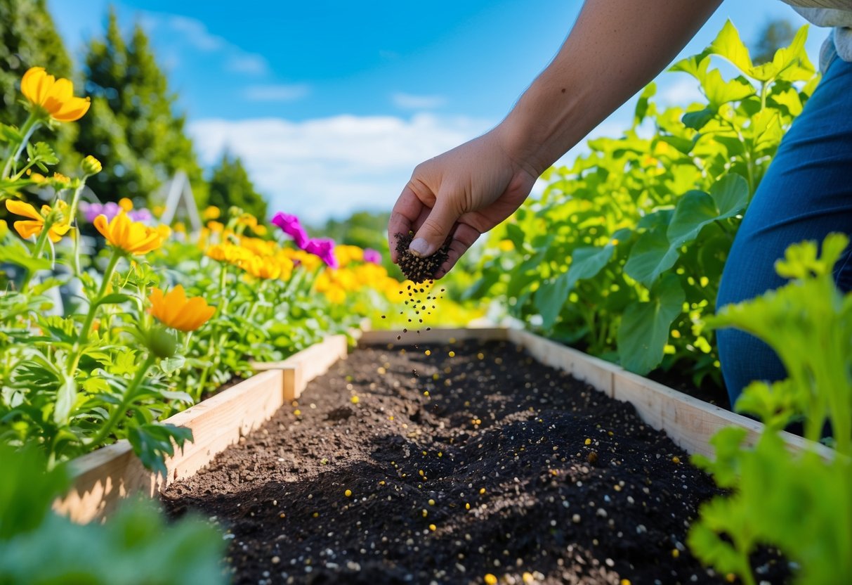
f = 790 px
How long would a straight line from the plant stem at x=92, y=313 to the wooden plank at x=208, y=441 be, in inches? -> 10.8
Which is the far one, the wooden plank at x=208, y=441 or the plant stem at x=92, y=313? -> wooden plank
